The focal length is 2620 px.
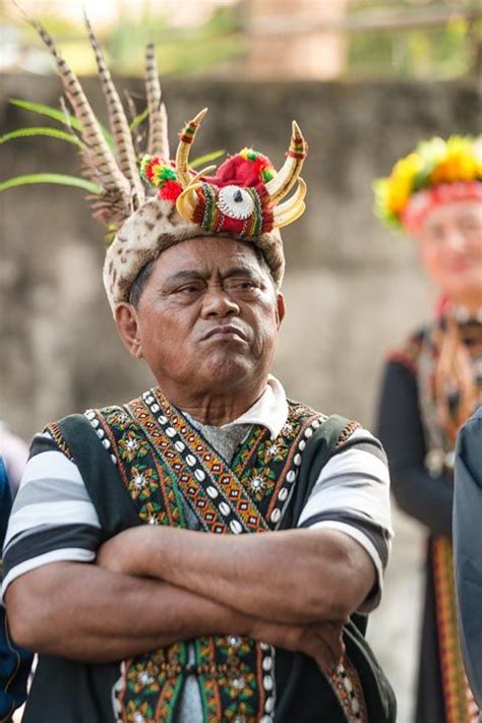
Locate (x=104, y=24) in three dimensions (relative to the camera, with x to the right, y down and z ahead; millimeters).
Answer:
(-828, -2039, 15841)

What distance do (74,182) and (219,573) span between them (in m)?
1.58

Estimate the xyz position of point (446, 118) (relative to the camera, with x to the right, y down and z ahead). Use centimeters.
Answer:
(103, -122, 1314)

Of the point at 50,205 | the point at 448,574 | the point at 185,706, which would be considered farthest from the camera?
the point at 50,205

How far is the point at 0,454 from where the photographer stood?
20.7 ft

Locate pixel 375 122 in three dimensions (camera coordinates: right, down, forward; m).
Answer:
(0.67, -1.19, 12.97)

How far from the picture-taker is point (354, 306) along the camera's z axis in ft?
42.1

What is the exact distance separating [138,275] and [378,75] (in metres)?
7.94

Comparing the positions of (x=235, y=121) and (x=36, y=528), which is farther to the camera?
(x=235, y=121)

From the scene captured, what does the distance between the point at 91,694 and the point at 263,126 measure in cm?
769

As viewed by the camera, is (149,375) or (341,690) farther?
(149,375)

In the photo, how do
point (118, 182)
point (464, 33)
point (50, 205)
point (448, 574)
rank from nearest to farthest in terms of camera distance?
point (118, 182), point (448, 574), point (50, 205), point (464, 33)

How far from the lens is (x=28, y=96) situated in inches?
483

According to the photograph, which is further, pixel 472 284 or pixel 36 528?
pixel 472 284

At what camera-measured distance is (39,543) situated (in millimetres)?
5184

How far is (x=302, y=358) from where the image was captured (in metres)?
12.8

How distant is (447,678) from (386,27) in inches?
226

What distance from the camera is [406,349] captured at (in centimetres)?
1038

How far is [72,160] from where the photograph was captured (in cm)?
1220

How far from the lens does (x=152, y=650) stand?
5.13 metres

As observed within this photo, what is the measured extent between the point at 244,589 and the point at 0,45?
8.62 metres

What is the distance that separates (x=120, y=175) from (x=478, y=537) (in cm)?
140

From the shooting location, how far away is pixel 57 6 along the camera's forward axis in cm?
1508
